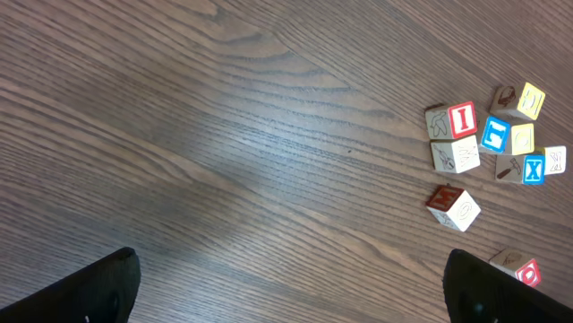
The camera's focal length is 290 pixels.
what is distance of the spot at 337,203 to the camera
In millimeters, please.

276 millimeters

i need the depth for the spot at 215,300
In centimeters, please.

25.0 centimeters

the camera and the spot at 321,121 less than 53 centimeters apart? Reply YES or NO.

YES

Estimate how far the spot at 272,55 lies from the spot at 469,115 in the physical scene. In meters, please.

0.192 meters

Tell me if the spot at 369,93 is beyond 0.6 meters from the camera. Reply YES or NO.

NO

